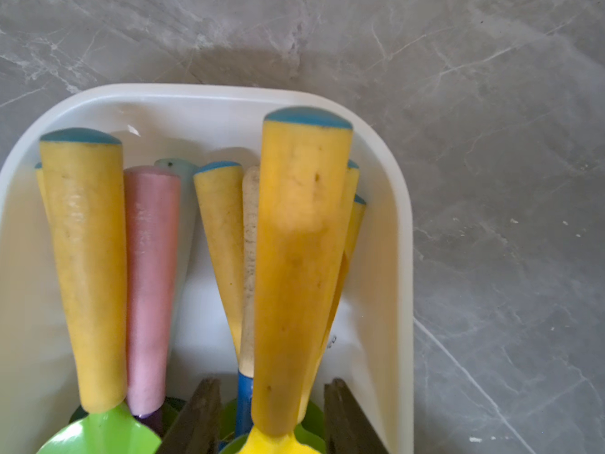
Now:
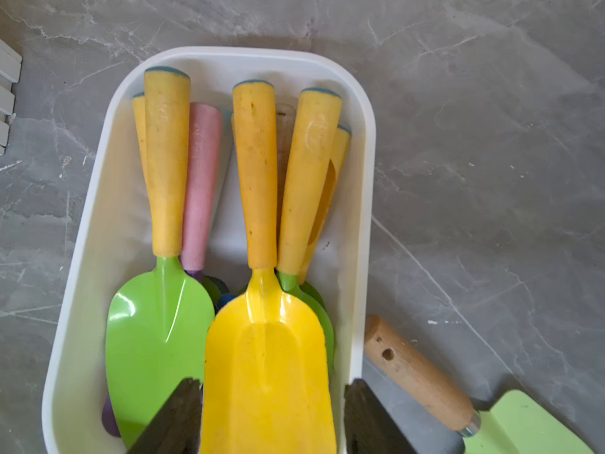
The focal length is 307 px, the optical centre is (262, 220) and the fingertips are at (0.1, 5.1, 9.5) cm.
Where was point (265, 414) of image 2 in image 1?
out of view
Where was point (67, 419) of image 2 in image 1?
out of view
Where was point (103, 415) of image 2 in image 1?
out of view
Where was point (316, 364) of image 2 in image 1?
out of view
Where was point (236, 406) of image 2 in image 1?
out of view
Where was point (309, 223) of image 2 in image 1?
[315, 346]
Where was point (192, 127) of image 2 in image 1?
[132, 211]
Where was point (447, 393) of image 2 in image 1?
out of view
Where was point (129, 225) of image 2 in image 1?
[48, 342]
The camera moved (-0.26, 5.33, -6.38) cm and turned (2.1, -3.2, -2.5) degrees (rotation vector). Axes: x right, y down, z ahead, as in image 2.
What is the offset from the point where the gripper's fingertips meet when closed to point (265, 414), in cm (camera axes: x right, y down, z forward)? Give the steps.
In image 1: out of view, so can't triangulate
Estimated depth ≈ 17.0 cm
Right of the camera ≈ 0.2 cm
Down from the camera ≈ 10.1 cm
Offset = (right, down, depth) - fingertips = (0.2, 10.1, 17.0) - (0.1, 5.1, 9.5) = (0.1, 5.0, 7.5) cm
Between the fingers? no
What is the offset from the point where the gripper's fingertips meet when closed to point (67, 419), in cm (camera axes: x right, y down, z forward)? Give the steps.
In image 1: out of view, so can't triangulate
Estimated depth ≈ 17.3 cm
Right of the camera ≈ -11.0 cm
Down from the camera ≈ 10.5 cm
Offset = (right, down, depth) - fingertips = (-11.0, 10.5, 17.3) - (0.1, 5.1, 9.5) = (-11.1, 5.4, 7.8) cm
Between the fingers? no
